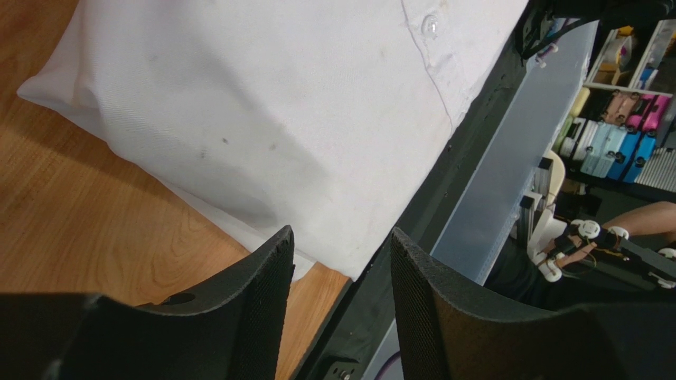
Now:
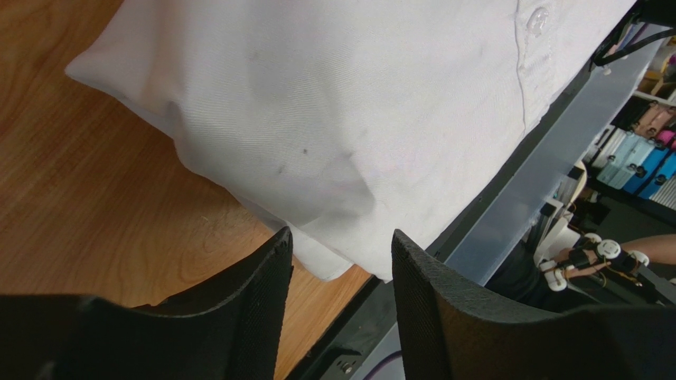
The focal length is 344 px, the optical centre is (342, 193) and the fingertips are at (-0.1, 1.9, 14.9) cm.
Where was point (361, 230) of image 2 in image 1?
[309, 222]
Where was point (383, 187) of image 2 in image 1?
[317, 178]
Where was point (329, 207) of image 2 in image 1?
[267, 198]
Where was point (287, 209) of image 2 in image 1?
[226, 201]
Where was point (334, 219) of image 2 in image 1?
[277, 211]
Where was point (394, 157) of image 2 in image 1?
[320, 149]
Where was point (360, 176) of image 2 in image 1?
[290, 167]
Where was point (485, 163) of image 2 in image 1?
[419, 154]
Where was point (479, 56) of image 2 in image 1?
[382, 58]
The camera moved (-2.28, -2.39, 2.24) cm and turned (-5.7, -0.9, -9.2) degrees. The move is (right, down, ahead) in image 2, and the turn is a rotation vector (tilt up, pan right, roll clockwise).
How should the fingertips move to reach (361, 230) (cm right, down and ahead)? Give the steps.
Same point in image 1: (309, 222)
Lens distortion: small
Without the rotation = (309, 222) rotated by (5.7, 0.9, 9.2) degrees = (313, 183)
Parallax in x = 313 - 361 = -48 px
Pixels from centre = 313 - 342 = -29 px
Depth = (focal length · move right - pixels from centre · move ahead) / parallax = (344 · (-2.28) - (-29) · 2.24) / (-48) = (-784.32 - (-64.96)) / (-48) = -719.36 / (-48) = 15.0 cm
Right of the camera = (x - centre x) · depth / focal length = (361 - 342) · 15.0 / 344 = 0.8 cm
Down from the camera = (y - centre y) · depth / focal length = (230 - 193) · 15.0 / 344 = 1.6 cm
Offset = (right, down, depth) - fingertips = (0.8, 1.6, 15.0) - (-0.1, 1.9, 14.9) = (0.9, -0.3, 0.1) cm
Between the fingers? yes
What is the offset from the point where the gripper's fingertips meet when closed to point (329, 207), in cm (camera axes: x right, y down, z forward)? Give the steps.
Same point in image 1: (267, 198)
Lens distortion: small
Without the rotation = (267, 198) rotated by (5.7, 0.9, 9.2) degrees = (275, 152)
Parallax in y = 152 - 207 = -55 px
Pixels from centre = 152 - 193 = -41 px
Depth = (focal length · move down - pixels from centre · move ahead) / parallax = (344 · (-2.39) - (-41) · 2.24) / (-55) = (-822.16 - (-91.84)) / (-55) = -730.32 / (-55) = 13.3 cm
Right of the camera = (x - centre x) · depth / focal length = (329 - 342) · 13.3 / 344 = -0.5 cm
Down from the camera = (y - centre y) · depth / focal length = (207 - 193) · 13.3 / 344 = 0.5 cm
Offset = (right, down, depth) - fingertips = (-0.5, 0.5, 13.3) - (-0.1, 1.9, 14.9) = (-0.4, -1.4, -1.6) cm
Between the fingers? no
